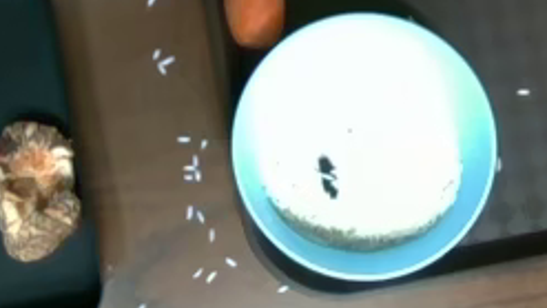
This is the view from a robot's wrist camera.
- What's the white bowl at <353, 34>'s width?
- Approximately 12.0 cm.
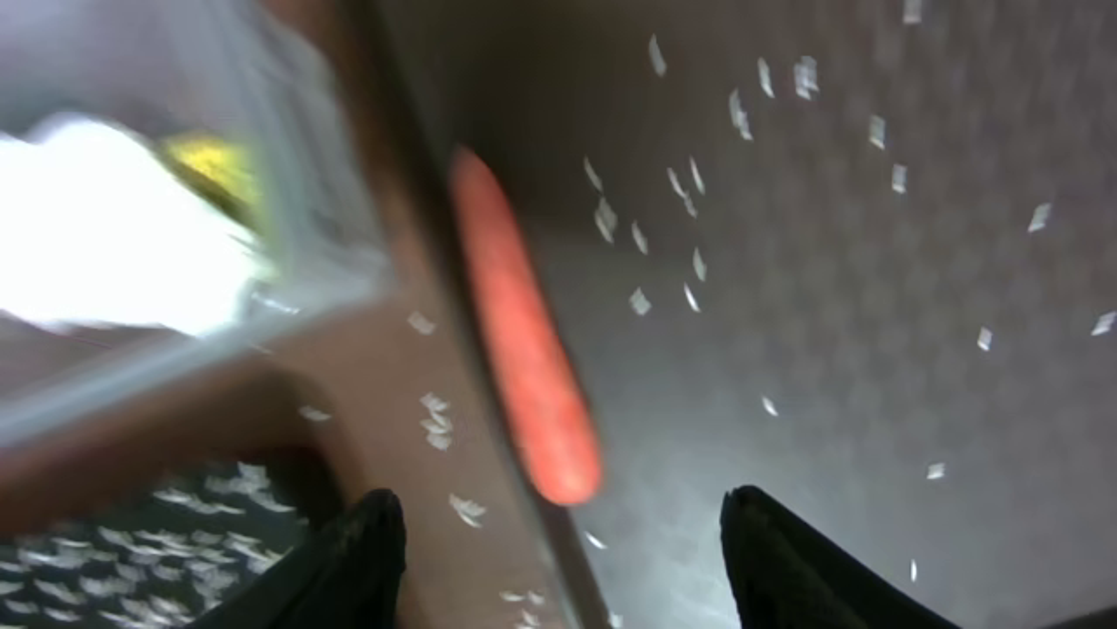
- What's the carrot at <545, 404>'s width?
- Approximately 2.5 cm.
